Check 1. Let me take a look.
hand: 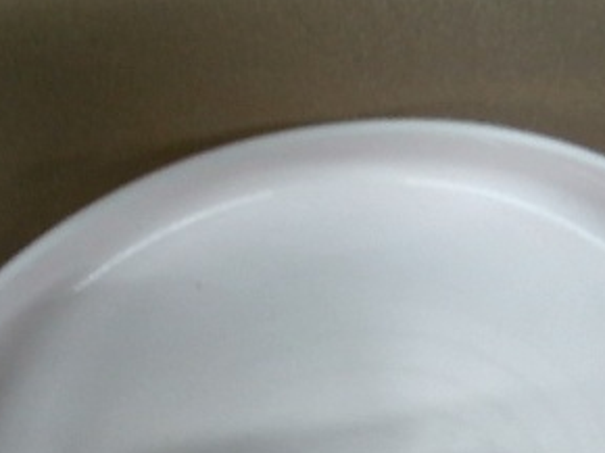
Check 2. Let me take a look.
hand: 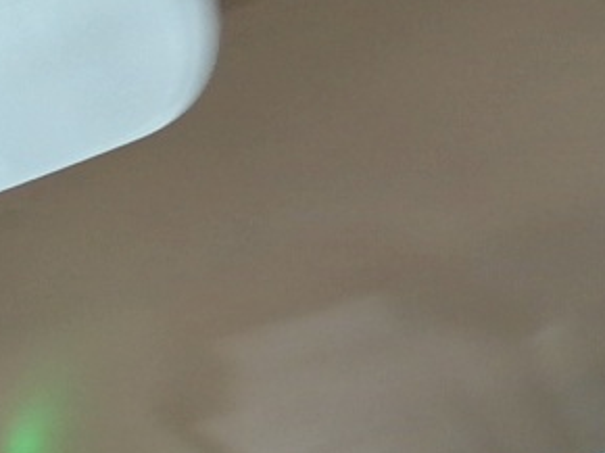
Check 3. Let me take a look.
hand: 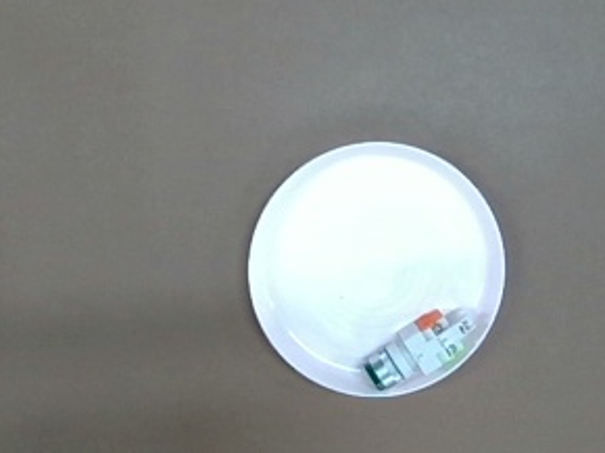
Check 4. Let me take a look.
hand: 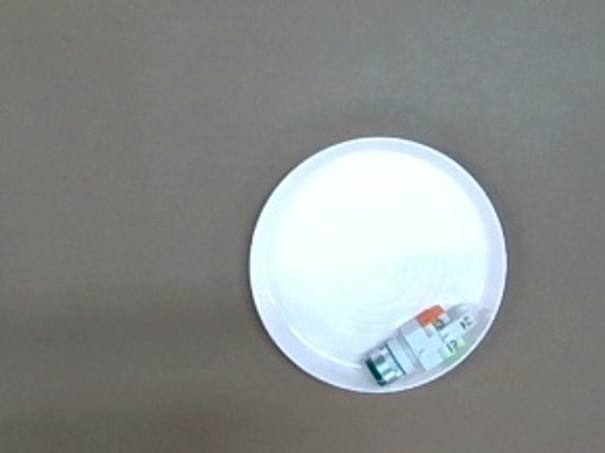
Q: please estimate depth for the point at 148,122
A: 594 mm
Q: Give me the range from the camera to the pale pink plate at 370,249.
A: 593 mm
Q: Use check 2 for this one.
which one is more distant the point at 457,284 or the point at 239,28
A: The point at 457,284
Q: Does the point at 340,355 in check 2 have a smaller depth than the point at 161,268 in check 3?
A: No
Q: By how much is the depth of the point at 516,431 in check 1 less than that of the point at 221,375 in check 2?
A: 610 mm
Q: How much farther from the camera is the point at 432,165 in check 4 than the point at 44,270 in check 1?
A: 460 mm
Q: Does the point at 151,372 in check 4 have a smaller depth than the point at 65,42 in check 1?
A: No
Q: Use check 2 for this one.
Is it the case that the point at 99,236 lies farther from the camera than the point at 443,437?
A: No
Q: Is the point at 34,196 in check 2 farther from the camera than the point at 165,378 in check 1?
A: Yes
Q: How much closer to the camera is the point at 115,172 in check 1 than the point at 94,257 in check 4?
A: 466 mm
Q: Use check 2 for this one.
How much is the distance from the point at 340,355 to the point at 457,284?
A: 138 mm
